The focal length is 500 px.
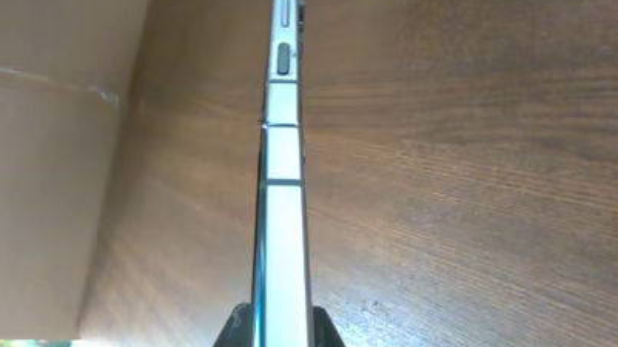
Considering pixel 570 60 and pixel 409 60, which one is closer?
pixel 570 60

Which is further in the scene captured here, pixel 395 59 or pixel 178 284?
pixel 178 284

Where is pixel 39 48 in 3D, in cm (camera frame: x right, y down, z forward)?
(-41.3, -19.1, 73.9)

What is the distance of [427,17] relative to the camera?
12.36 inches

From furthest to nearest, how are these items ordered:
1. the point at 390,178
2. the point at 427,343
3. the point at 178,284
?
the point at 178,284 → the point at 390,178 → the point at 427,343

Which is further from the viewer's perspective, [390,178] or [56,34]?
[56,34]

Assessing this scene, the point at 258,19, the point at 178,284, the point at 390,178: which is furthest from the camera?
the point at 178,284

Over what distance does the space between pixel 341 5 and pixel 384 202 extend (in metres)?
0.17

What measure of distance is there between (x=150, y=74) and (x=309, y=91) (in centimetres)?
42.7

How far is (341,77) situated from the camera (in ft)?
1.23

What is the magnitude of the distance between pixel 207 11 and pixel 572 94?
0.48 metres

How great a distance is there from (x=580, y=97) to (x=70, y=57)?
0.75 meters

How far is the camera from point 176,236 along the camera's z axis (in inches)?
22.09

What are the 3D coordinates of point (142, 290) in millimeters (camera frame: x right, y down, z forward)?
(-204, 143, 614)

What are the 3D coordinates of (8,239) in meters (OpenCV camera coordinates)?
(-0.459, 0.101, 0.749)

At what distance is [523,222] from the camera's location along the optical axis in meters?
0.24

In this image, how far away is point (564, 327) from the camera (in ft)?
0.73

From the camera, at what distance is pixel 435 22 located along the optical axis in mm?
309

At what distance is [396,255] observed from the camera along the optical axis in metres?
0.30

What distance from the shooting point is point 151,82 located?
2.399 feet

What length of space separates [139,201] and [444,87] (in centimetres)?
50.5

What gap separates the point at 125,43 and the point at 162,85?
0.595 feet

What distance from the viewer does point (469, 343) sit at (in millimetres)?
257
